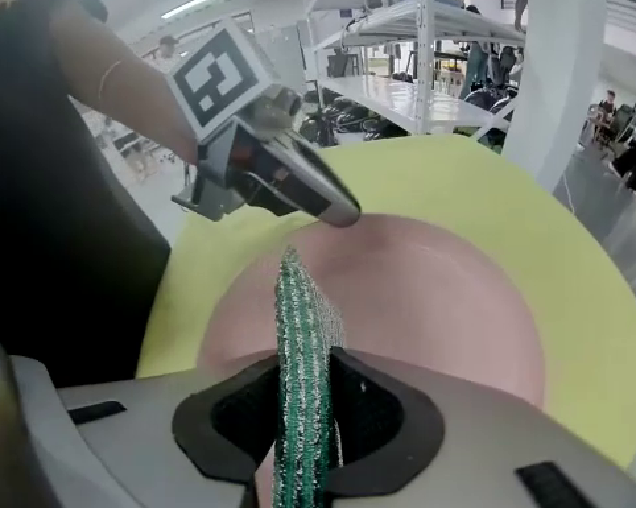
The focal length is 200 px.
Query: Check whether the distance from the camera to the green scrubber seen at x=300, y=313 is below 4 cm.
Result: no
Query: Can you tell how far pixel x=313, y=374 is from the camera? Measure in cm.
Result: about 8.5 cm
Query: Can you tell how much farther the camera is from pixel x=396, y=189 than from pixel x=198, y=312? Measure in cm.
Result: about 10.2 cm
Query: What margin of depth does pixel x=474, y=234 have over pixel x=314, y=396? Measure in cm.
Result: about 13.1 cm
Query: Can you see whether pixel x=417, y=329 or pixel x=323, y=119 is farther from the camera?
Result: pixel x=323, y=119
